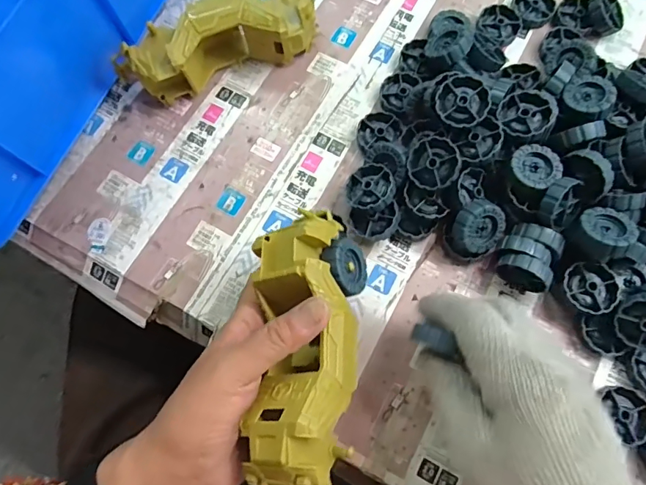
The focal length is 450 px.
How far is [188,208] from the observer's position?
0.384 meters

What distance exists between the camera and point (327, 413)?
0.253 metres

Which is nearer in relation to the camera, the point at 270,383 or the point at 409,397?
the point at 270,383

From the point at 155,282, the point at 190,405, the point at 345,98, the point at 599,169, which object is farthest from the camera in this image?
the point at 345,98

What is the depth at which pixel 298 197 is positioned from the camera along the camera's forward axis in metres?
0.381

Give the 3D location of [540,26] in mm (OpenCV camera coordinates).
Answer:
(204, -202, 417)

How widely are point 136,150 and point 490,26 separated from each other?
1.117 ft

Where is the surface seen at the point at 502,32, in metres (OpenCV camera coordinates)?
(0.166, -0.193, 0.411)

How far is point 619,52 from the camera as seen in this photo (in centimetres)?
41.2

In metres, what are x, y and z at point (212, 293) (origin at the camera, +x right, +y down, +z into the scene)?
(-0.087, 0.040, 0.361)

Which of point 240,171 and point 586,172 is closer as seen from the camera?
point 586,172

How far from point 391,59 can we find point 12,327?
115.6 cm

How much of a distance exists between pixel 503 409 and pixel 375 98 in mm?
280

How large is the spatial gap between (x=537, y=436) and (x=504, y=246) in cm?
15.5

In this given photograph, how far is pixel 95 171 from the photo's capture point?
40.0cm

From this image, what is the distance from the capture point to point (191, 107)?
0.412m

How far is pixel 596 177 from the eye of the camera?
0.324 metres

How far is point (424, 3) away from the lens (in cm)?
43.1

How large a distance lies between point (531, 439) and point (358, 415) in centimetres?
14.2

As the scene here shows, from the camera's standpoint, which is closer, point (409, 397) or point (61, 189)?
point (409, 397)

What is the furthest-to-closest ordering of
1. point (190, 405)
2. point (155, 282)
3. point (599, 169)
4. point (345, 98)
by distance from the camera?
point (345, 98), point (155, 282), point (599, 169), point (190, 405)

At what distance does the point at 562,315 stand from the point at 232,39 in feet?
1.215

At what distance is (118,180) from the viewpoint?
0.395 metres
